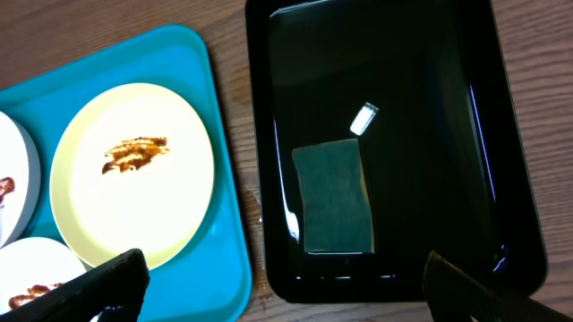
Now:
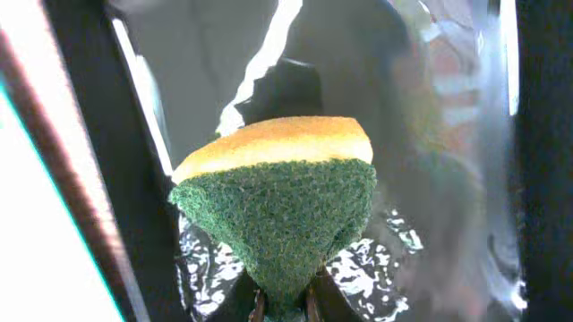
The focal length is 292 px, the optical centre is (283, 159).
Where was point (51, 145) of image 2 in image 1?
[223, 107]
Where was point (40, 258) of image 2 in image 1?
[201, 166]
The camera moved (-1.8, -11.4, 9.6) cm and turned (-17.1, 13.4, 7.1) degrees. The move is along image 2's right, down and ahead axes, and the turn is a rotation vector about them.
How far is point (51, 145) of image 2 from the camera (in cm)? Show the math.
In image 1: (223, 107)
Lens distortion: small
With the camera's turn undone = (223, 107) rotated by (17.1, -13.4, -7.1) degrees = (122, 14)
Shift in y = 14 - 145 = -131 px
Pixels from centre = 14 - 159 = -145 px
Depth = (focal length × move down - pixels from centre × move ahead) / shift = (292 × (-11.4) - (-145) × 9.6) / (-131) = (-3328.8 - (-1392)) / (-131) = -1936.8 / (-131) = 14.8 cm
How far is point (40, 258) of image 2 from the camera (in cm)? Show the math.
In image 1: (201, 166)
Lens distortion: small
With the camera's turn undone = (201, 166) rotated by (17.1, -13.4, -7.1) degrees = (112, 89)
Shift in y = 89 - 258 = -169 px
Pixels from centre = 89 - 159 = -70 px
Depth = (focal length × move down - pixels from centre × move ahead) / shift = (292 × (-11.4) - (-70) × 9.6) / (-169) = (-3328.8 - (-672)) / (-169) = -2656.8 / (-169) = 15.7 cm
